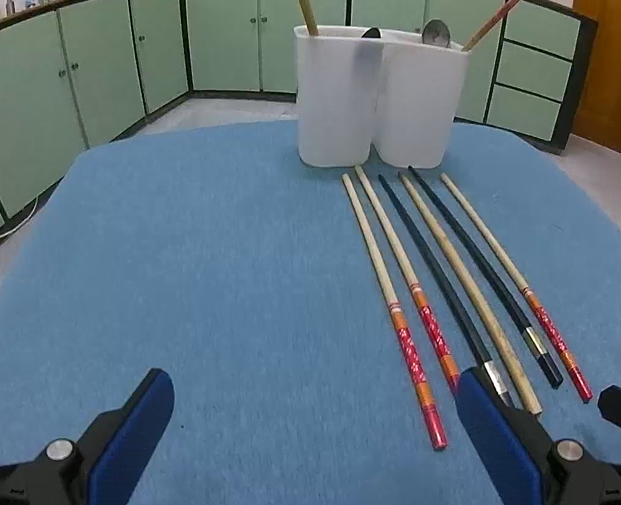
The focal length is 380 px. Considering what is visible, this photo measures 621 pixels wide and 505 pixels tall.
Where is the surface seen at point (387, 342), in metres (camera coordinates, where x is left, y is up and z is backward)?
(-0.042, -0.049, -0.199)

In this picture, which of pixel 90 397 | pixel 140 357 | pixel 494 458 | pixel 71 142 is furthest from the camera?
pixel 71 142

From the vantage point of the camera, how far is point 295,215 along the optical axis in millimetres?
287

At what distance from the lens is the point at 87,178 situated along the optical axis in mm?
341

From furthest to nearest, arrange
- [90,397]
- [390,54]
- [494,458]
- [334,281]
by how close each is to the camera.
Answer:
[390,54]
[334,281]
[90,397]
[494,458]

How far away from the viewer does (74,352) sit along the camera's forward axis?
18.6 cm

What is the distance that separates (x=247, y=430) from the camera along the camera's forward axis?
16.0cm

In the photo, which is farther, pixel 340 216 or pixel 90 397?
pixel 340 216

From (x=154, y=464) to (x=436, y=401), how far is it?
5.54 inches

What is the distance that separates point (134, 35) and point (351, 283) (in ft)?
6.102

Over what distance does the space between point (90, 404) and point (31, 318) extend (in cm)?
9.3

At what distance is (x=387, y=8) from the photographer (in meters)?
1.480

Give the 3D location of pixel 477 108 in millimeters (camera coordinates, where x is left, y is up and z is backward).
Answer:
(-834, 734, -1660)

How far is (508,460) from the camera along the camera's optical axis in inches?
2.77

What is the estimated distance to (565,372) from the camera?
17.8 centimetres

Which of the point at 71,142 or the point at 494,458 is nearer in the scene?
the point at 494,458

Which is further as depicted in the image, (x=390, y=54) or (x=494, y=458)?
(x=390, y=54)

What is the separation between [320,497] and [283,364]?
7.3cm

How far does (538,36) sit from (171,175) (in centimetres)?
180.4

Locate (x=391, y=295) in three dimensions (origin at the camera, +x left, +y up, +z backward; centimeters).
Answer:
(-4.8, -2.5, -22.0)

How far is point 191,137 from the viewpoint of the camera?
1.317ft

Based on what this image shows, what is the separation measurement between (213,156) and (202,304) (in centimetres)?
19.5

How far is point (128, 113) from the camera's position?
1.590m
